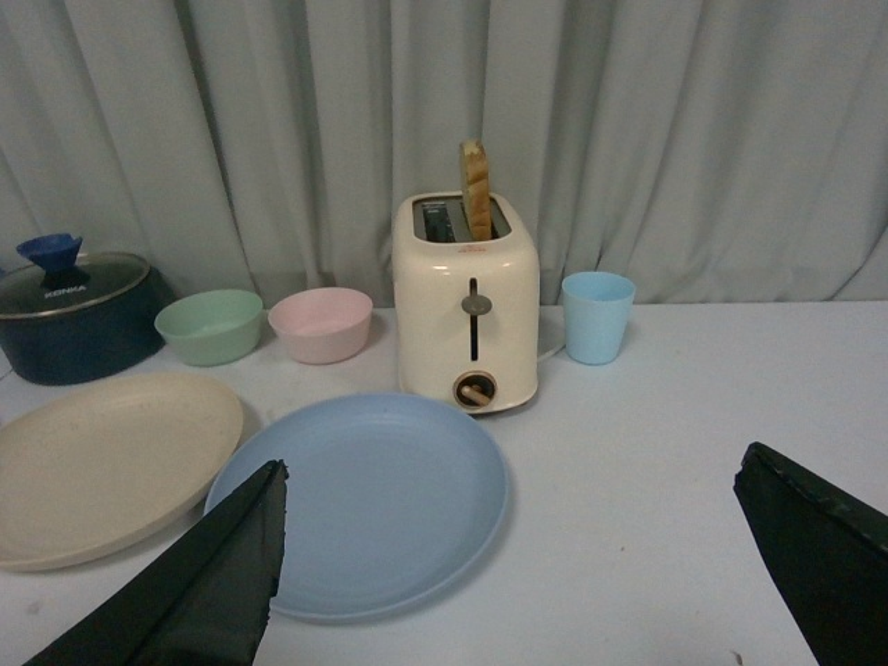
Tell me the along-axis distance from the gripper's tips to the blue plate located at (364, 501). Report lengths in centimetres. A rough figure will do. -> 24cm
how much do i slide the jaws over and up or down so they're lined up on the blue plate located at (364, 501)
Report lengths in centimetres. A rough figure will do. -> left 7cm, then down 26cm
